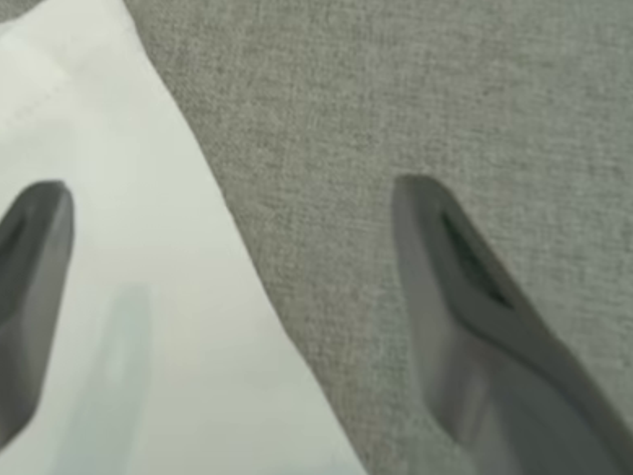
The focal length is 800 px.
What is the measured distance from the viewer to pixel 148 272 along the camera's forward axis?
145 millimetres

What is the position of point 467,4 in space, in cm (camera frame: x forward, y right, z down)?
(18.8, 3.5, -5.4)

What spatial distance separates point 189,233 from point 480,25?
86mm

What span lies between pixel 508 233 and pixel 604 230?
2.0cm

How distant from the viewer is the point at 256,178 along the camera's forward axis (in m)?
0.161

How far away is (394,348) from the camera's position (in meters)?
0.154

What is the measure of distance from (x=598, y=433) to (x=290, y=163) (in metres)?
0.097

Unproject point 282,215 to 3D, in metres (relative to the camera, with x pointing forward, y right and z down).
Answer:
(0.159, -0.007, -0.004)

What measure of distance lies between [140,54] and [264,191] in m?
0.038

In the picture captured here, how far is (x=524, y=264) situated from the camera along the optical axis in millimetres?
165

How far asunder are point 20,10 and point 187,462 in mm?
101

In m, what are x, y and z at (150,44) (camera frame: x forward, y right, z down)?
(0.168, -0.036, -0.042)

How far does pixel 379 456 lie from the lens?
148 mm

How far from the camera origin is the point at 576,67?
0.609 ft

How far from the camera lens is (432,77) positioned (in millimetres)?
178

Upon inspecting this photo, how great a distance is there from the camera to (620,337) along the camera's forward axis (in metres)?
0.164

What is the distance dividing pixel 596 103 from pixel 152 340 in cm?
10.9

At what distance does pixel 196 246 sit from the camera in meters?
0.148

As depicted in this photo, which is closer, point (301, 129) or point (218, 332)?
point (218, 332)
